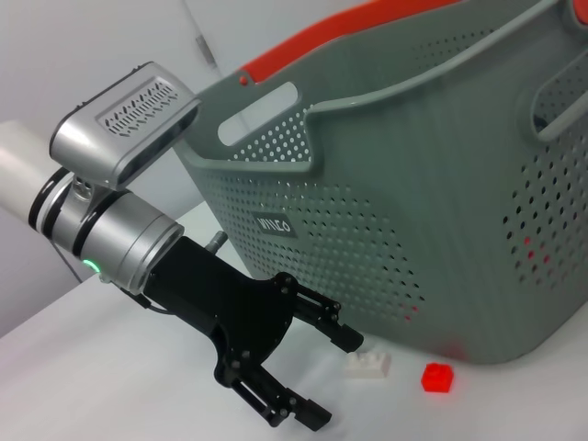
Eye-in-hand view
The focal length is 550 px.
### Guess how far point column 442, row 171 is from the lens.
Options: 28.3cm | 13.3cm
28.3cm

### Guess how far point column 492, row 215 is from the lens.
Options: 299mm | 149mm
299mm

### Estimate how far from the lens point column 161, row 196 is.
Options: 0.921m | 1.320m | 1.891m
0.921m

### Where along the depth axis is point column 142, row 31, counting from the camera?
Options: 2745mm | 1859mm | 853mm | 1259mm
853mm

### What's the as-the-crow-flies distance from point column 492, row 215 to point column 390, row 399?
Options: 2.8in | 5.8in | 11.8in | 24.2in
5.8in

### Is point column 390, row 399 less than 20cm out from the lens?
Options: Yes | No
No

